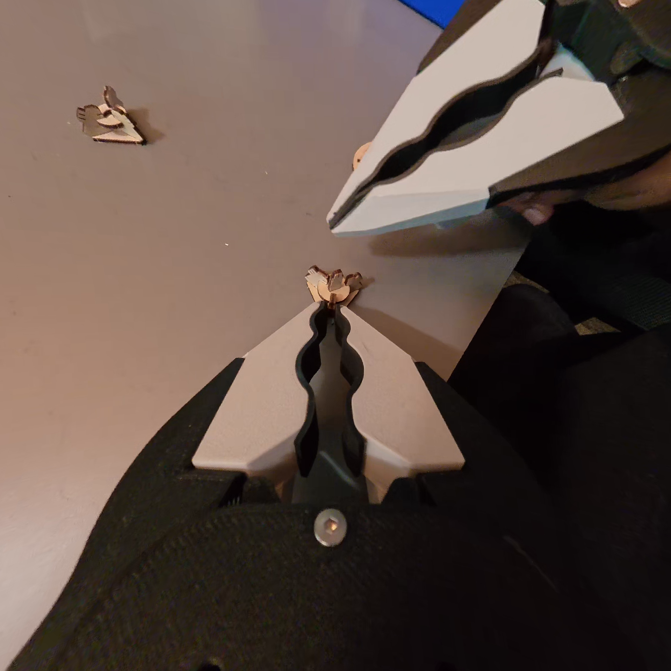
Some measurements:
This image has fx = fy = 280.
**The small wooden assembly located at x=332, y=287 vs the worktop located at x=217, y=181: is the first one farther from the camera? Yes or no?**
no

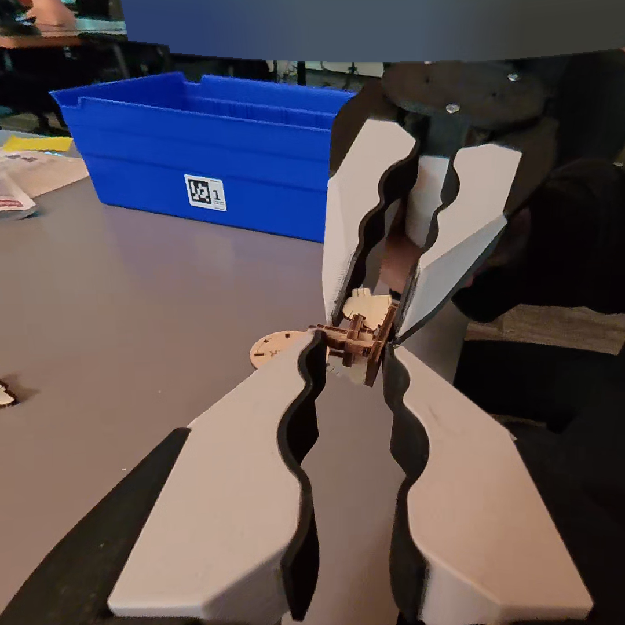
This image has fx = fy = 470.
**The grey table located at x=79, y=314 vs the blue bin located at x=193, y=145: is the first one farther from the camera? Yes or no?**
no

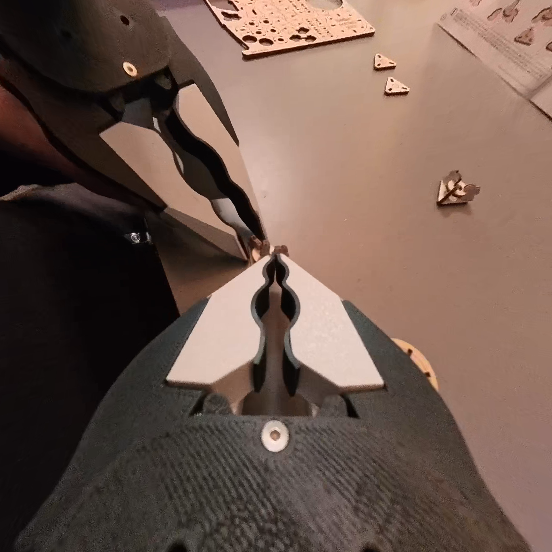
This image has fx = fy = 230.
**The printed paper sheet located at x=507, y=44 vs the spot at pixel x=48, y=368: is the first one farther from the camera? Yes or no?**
yes

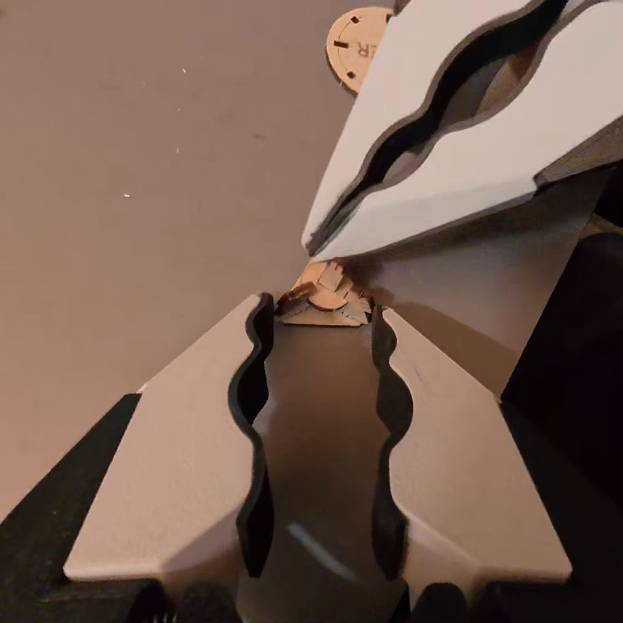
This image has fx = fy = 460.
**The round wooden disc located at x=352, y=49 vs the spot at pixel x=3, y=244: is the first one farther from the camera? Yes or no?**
yes

